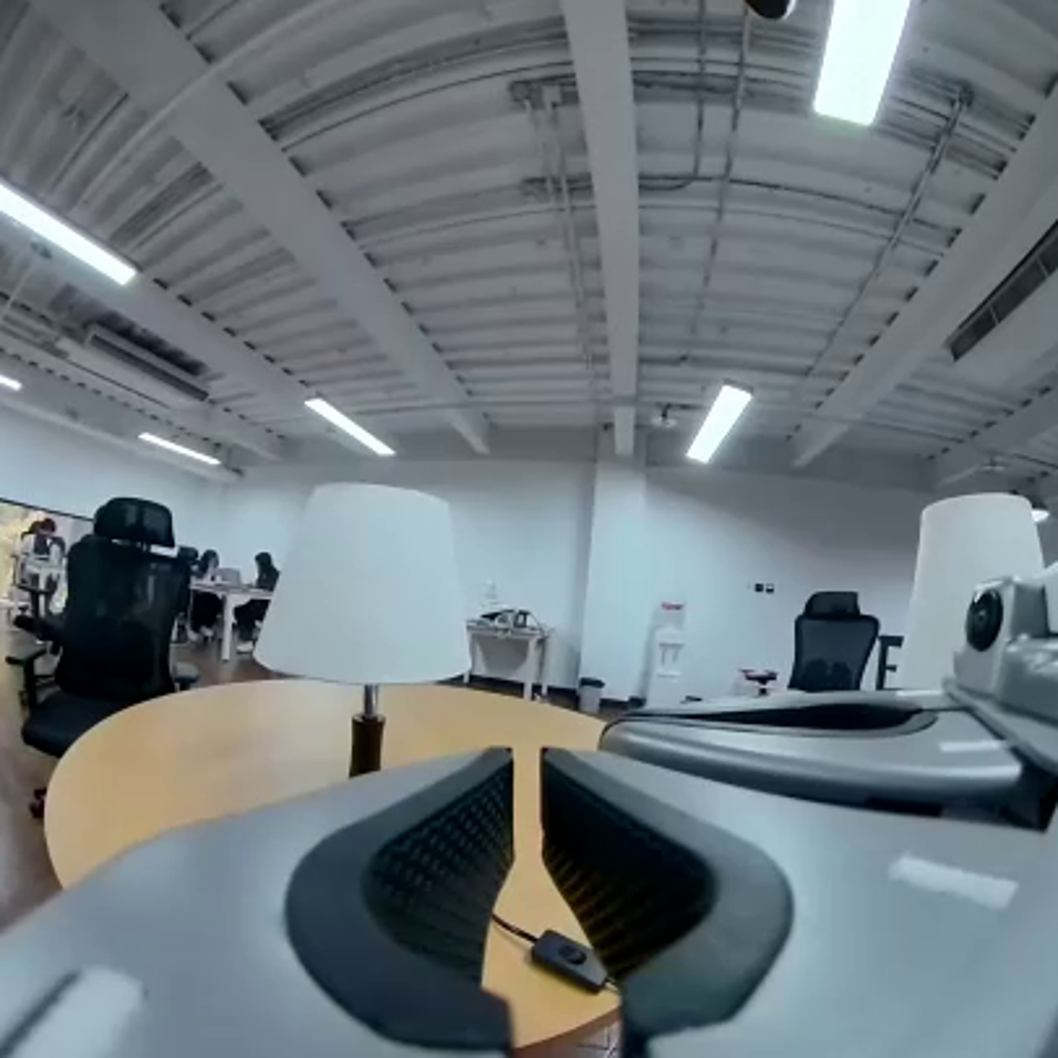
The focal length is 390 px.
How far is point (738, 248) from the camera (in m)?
1.720
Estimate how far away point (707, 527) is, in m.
4.003
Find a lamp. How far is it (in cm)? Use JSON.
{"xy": [368, 600], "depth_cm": 31.0}
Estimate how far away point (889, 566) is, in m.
3.424
